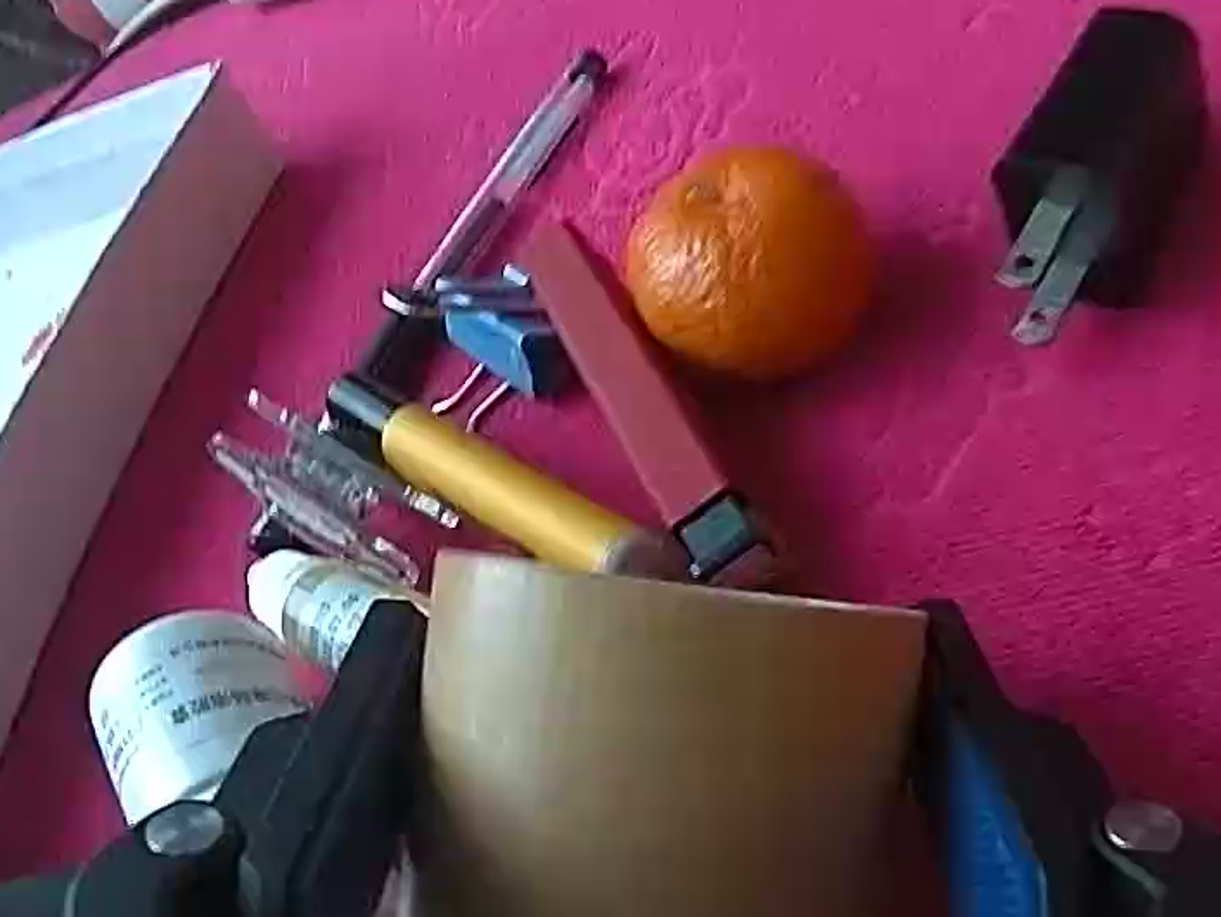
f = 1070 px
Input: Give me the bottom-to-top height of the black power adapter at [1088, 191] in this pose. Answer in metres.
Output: 0.028
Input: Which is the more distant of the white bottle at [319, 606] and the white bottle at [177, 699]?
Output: white bottle at [319, 606]
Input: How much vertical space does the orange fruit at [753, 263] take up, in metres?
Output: 0.029
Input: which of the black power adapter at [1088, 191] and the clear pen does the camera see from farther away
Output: clear pen
